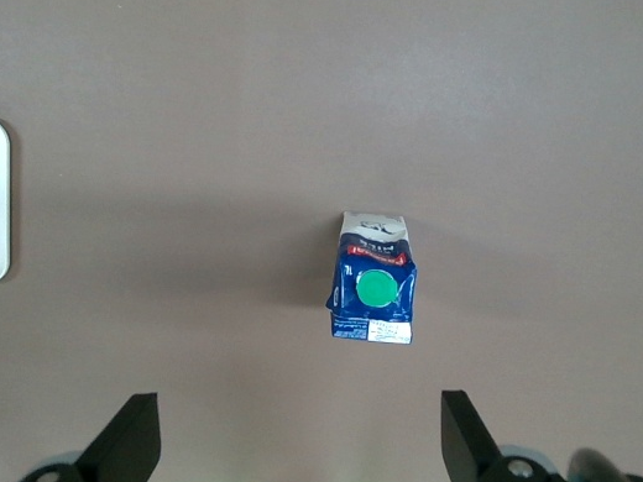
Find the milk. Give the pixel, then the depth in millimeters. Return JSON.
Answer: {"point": [374, 286], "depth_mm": 411}
